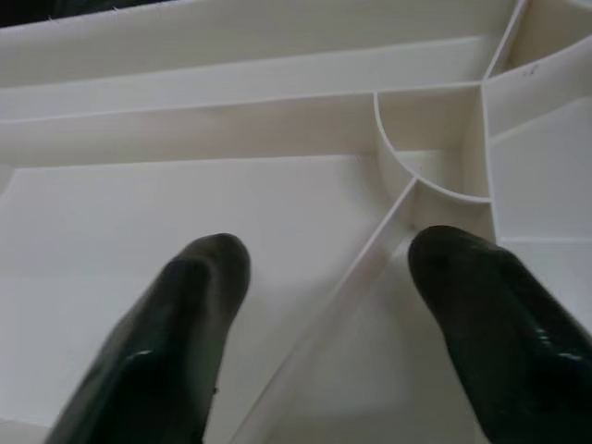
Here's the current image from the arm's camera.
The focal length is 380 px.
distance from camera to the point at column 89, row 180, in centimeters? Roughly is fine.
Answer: 17 cm
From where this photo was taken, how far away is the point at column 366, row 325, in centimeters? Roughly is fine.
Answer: 11 cm
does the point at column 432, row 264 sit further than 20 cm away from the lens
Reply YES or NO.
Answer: NO
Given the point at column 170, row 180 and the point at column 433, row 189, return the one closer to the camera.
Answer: the point at column 433, row 189
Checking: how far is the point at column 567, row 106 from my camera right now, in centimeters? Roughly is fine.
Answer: 12 cm
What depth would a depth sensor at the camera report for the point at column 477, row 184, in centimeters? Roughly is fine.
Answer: 11 cm
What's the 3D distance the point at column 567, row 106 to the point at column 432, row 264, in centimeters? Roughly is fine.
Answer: 8 cm
